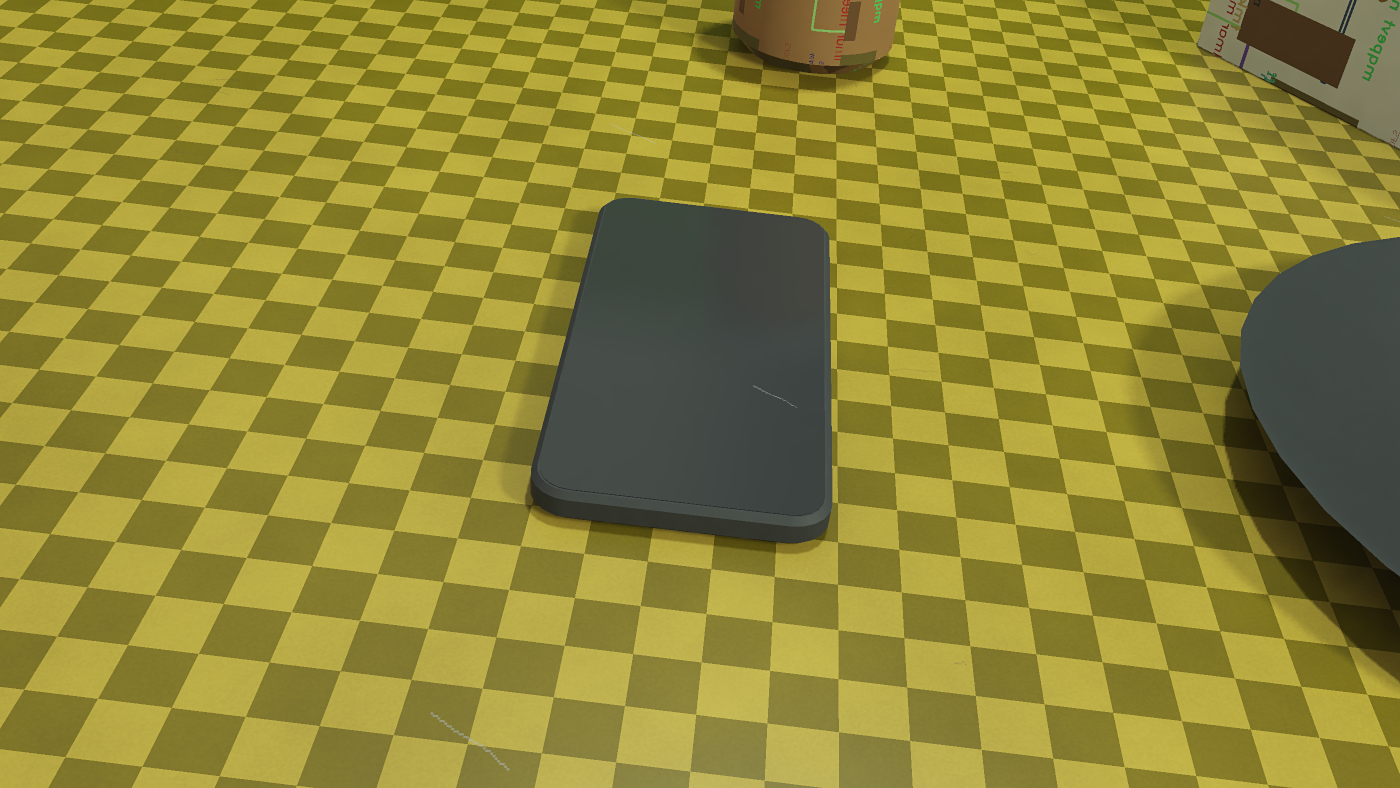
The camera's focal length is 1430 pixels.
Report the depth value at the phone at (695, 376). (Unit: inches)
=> The camera is 14.4 inches from the phone at (695, 376).
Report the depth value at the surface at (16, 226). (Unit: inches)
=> The camera is 16.1 inches from the surface at (16, 226).
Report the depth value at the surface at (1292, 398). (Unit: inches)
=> The camera is 14.5 inches from the surface at (1292, 398).
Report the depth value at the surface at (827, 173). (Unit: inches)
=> The camera is 19.1 inches from the surface at (827, 173).
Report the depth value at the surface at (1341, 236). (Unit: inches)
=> The camera is 19.1 inches from the surface at (1341, 236).
